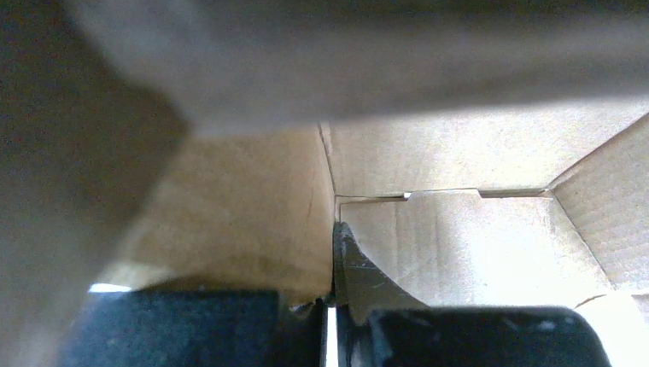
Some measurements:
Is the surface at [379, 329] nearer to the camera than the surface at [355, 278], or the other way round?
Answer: The surface at [379, 329].
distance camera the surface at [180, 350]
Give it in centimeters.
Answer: Approximately 3.1 centimeters.
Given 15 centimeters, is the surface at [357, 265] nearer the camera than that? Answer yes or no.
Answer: Yes.
